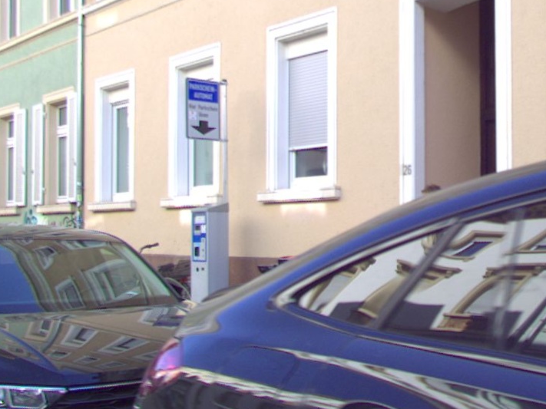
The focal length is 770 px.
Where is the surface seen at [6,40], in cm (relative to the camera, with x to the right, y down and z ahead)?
(-550, -339, 1769)

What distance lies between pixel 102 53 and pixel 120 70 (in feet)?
2.35

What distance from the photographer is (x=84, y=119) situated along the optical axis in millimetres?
14031

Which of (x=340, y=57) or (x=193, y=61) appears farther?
(x=193, y=61)

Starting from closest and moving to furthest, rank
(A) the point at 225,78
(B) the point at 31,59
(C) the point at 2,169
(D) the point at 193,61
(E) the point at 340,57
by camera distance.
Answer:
1. (E) the point at 340,57
2. (A) the point at 225,78
3. (D) the point at 193,61
4. (B) the point at 31,59
5. (C) the point at 2,169

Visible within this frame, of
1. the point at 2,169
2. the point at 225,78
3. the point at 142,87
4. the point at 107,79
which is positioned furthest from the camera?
the point at 2,169

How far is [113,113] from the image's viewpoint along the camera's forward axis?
45.3 feet

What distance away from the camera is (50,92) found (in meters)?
15.3

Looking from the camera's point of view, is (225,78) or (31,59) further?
(31,59)

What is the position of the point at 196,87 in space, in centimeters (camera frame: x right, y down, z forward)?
(-89, -142, 988)

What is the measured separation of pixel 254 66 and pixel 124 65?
3588 mm

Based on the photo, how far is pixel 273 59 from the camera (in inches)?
388

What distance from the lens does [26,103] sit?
16.3 metres

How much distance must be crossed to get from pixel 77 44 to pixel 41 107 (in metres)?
1.95

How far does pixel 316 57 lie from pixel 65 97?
672cm

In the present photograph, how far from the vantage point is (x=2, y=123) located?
694 inches

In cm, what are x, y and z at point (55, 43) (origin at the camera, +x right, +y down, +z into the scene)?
(-390, -289, 1522)

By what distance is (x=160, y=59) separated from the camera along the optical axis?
12093 mm

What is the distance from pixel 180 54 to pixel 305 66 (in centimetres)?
265

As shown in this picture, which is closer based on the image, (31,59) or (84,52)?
(84,52)

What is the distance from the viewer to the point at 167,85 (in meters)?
11.9

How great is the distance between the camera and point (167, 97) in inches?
466

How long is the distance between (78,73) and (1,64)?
12.7 feet
